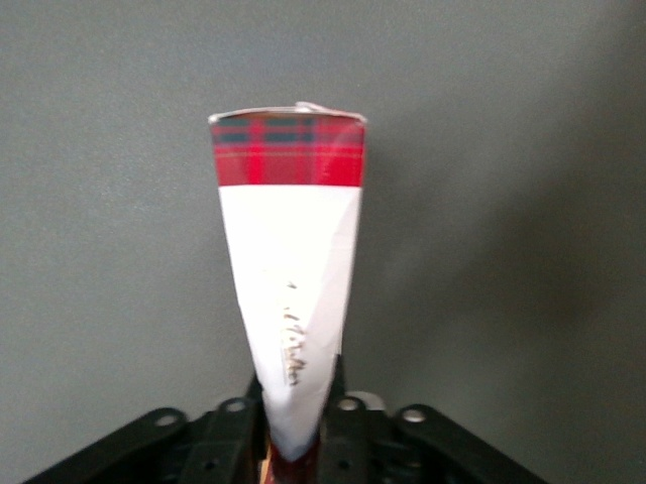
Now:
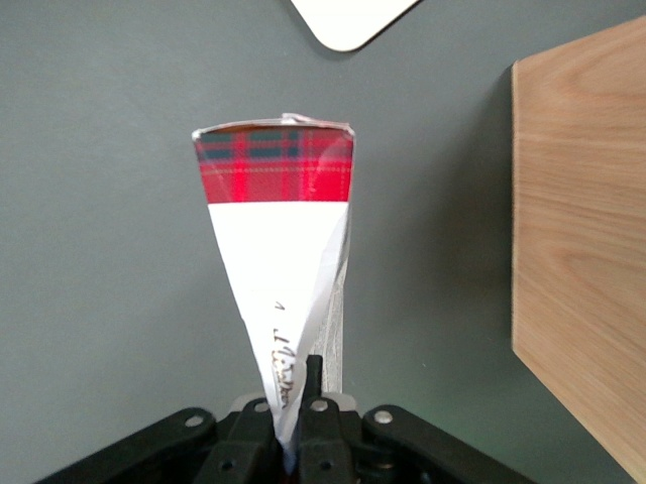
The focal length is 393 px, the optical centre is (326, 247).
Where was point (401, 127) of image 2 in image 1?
[470, 24]
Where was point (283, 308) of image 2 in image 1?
moved
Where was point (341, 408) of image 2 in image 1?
on the gripper
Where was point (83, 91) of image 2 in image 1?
out of view
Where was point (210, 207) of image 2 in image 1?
moved
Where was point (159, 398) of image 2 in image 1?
out of view
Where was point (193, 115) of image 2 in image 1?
out of view
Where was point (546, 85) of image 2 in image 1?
out of view
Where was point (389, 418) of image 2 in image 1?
on the gripper
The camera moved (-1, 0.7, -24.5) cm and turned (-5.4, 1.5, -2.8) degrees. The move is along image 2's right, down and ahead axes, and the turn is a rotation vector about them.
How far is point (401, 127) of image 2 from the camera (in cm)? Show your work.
In image 1: (470, 24)
Lens distortion: small
Corrected for the turn = (470, 24) rotated by (5.4, -1.5, 2.8) degrees = (479, -18)
Disparity in y = -18 - 127 = -145 px
Pixels from centre = -18 - 247 = -265 px
Depth = (focal length · move down - pixels from centre · move ahead) / disparity = (393 · 0.7 - (-265) · (-24.5)) / (-145) = (275.1 - 6492.5) / (-145) = -6217.4 / (-145) = 42.9 cm
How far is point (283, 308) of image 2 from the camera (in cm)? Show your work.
In image 1: it moved, so can't triangulate
Depth by eye ≈ 12.1 cm
